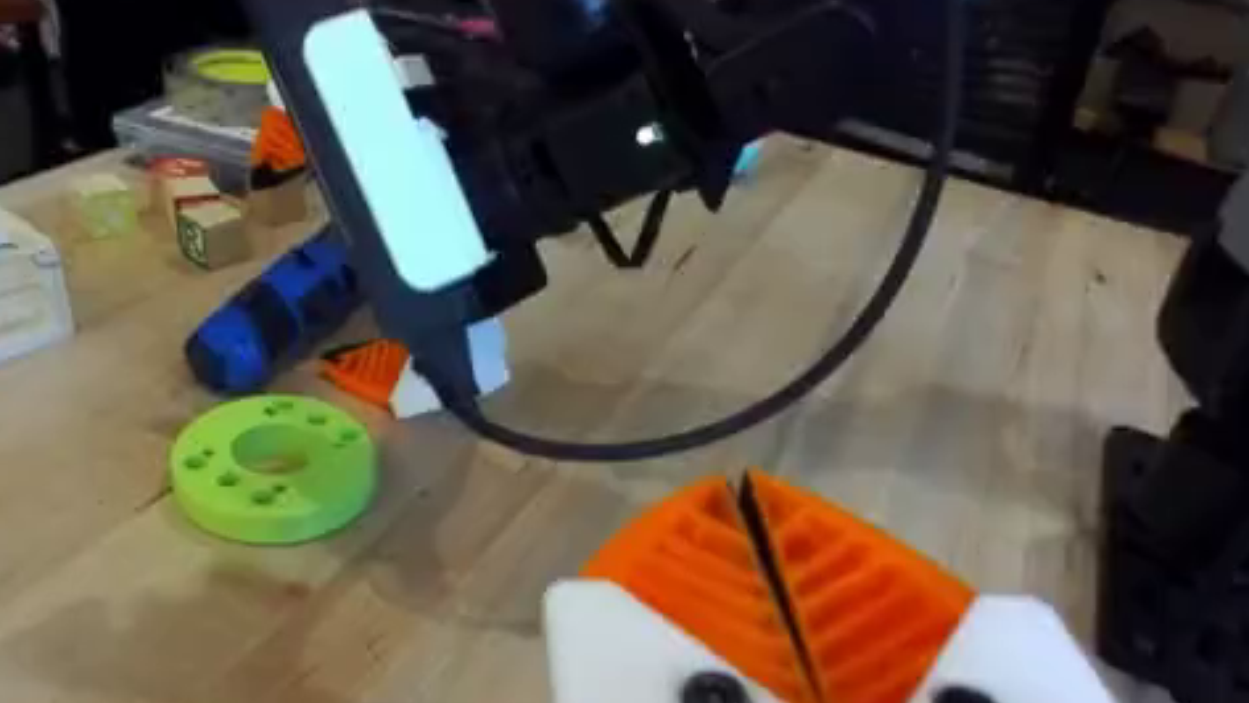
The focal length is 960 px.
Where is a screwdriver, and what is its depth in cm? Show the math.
Position in the image: (281, 305)
Opposite edges: (250, 284), (303, 353)
Span in pixels = √((303 - 250)² + (353 - 284)²) = 87 px
Actual span ≈ 4.4 cm
Depth = focal length × actual span / span in pixels = 960 × 4.4 / 87 = 48.6 cm
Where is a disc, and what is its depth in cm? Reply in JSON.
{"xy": [273, 469], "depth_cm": 43.5}
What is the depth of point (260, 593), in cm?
38.3
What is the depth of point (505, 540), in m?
0.42
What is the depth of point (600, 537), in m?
0.43
